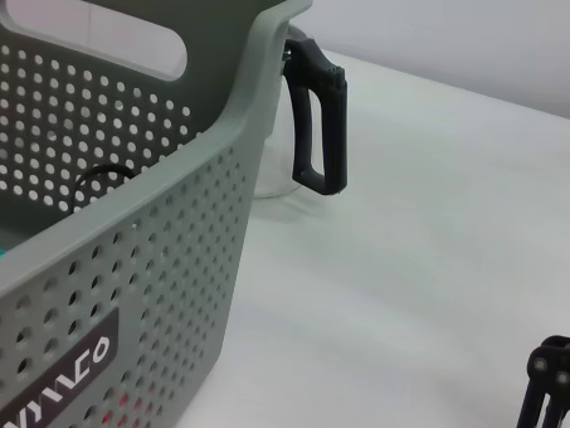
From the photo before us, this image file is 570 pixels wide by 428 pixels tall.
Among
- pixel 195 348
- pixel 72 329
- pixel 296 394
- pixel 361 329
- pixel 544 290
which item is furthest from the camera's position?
pixel 544 290

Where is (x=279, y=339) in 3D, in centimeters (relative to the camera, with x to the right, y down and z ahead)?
(-0.3, 7.2, 43.7)

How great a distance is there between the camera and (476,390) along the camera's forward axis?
427 mm

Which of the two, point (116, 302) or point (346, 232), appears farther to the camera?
point (346, 232)

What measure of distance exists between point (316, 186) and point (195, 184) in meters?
0.294

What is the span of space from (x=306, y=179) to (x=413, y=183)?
0.129 m

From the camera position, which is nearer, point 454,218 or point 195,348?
point 195,348

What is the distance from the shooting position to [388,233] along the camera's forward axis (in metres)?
0.569

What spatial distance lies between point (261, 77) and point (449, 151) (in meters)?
0.480

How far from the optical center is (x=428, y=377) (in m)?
0.430

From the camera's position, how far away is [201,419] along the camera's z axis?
1.219 feet

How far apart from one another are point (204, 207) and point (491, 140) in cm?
54.7

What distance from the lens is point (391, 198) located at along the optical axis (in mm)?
622

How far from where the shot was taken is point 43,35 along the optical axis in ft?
1.343

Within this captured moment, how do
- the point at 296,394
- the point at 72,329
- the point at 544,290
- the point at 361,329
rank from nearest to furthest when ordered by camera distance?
1. the point at 72,329
2. the point at 296,394
3. the point at 361,329
4. the point at 544,290

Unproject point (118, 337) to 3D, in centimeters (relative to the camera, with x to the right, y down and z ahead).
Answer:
(-5.4, 4.1, 25.2)

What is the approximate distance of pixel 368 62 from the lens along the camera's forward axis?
0.961m

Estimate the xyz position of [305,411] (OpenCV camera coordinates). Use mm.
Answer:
(10, 100, 388)

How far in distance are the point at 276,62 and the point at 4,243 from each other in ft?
0.764

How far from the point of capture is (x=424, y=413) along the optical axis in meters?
0.403

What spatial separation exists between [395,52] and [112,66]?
60.4cm

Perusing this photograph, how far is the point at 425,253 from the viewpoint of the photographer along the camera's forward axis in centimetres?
55.2

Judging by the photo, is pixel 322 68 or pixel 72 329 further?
pixel 322 68
